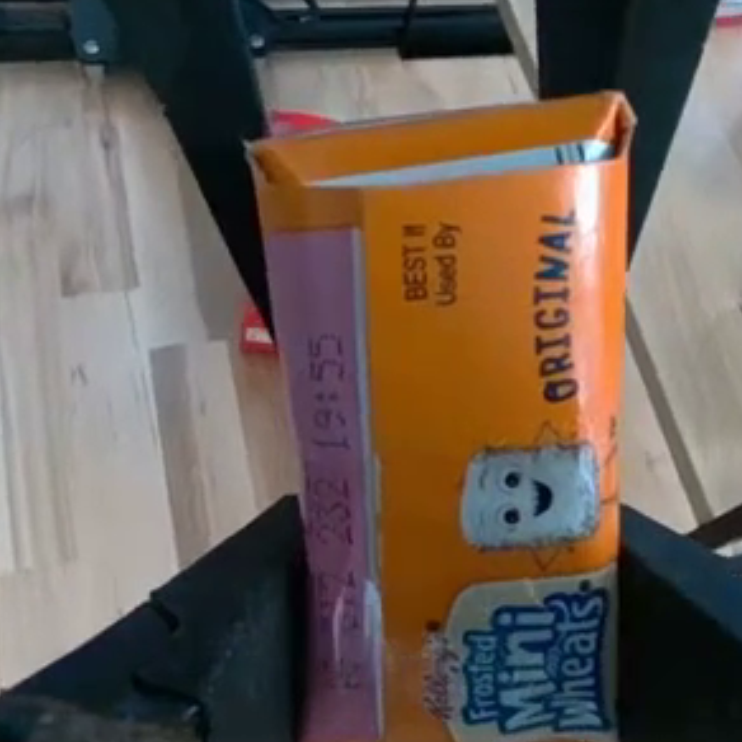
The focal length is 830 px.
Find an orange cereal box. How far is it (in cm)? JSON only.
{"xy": [443, 217], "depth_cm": 7.7}
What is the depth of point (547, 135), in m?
0.080
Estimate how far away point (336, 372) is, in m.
0.081
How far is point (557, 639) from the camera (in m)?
0.087
